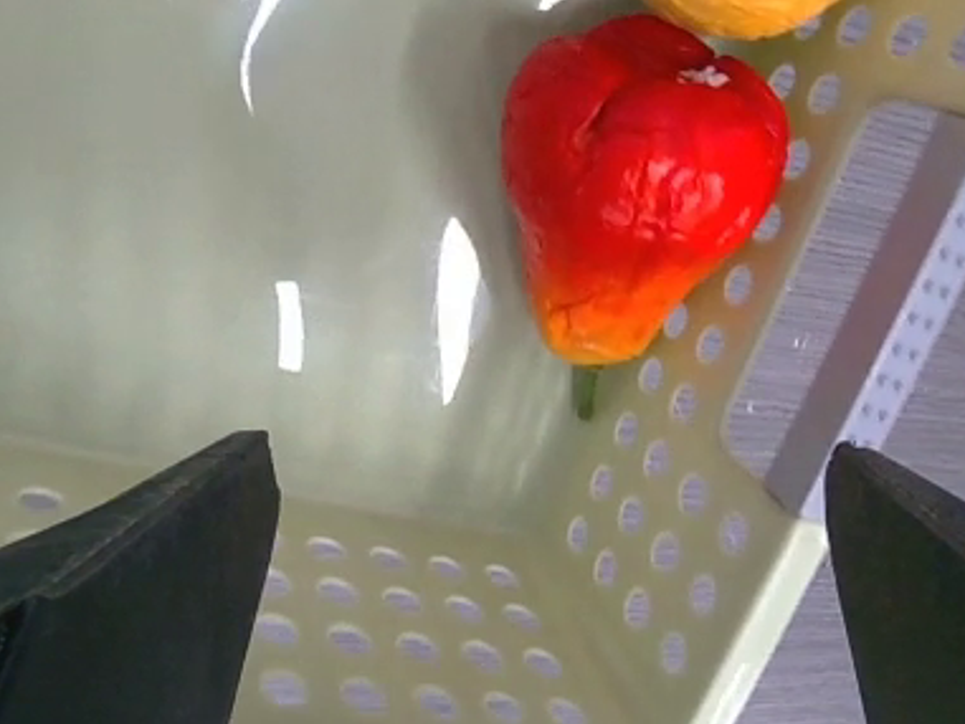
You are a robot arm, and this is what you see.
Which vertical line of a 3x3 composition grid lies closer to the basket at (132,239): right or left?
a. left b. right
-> a
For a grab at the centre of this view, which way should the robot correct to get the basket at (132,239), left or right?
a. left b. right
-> a
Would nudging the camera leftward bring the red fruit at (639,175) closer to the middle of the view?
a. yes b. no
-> b
